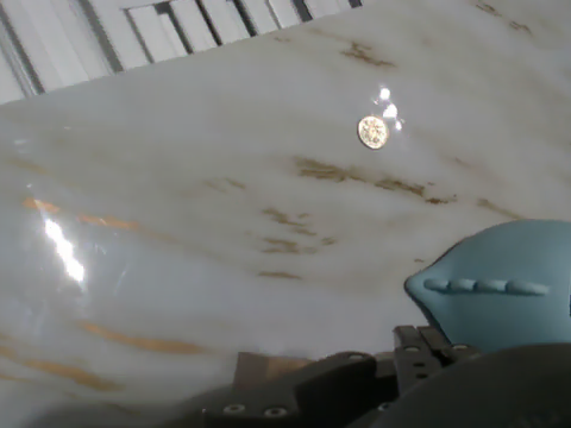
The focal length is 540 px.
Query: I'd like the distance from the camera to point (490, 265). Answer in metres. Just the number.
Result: 0.32
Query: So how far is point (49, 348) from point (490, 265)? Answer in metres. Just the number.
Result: 0.25
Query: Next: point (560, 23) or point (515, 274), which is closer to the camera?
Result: point (515, 274)
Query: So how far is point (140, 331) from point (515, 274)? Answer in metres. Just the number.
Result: 0.22
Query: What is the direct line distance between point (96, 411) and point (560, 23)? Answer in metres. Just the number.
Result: 0.48
